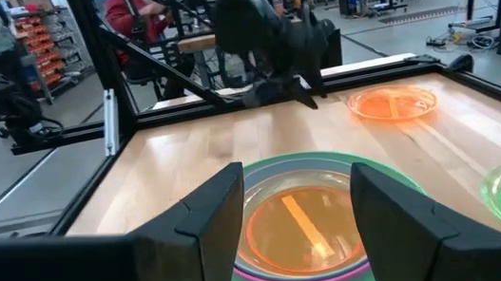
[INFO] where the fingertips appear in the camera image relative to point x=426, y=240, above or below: above
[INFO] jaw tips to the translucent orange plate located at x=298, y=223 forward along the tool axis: 17.4 centimeters
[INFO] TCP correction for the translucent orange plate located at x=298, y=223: right: 2.3 centimeters, down: 15.2 centimeters
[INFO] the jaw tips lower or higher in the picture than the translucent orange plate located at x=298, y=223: higher
